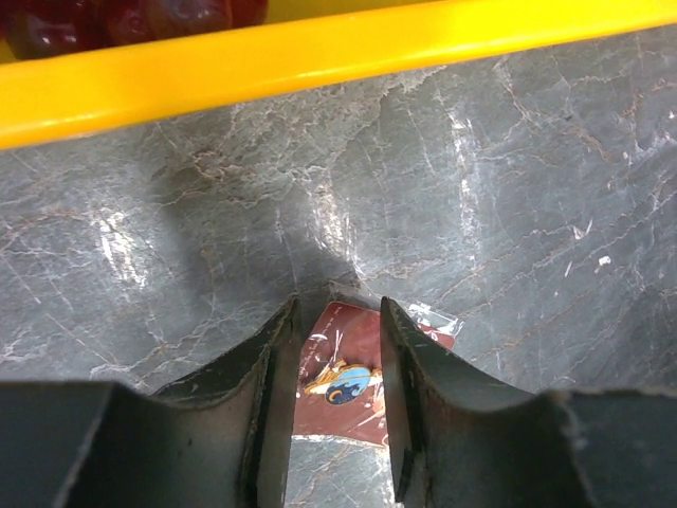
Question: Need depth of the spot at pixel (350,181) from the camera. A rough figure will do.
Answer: around 152 millimeters

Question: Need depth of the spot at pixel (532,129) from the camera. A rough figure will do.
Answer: around 172 millimeters

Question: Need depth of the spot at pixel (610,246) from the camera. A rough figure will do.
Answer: around 204 millimeters

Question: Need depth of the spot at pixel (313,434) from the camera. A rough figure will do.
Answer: around 168 millimeters

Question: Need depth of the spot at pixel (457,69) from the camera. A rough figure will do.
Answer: around 154 millimeters

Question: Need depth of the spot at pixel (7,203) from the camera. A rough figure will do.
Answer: around 119 millimeters

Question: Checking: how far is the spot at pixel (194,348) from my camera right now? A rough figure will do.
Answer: around 148 millimeters

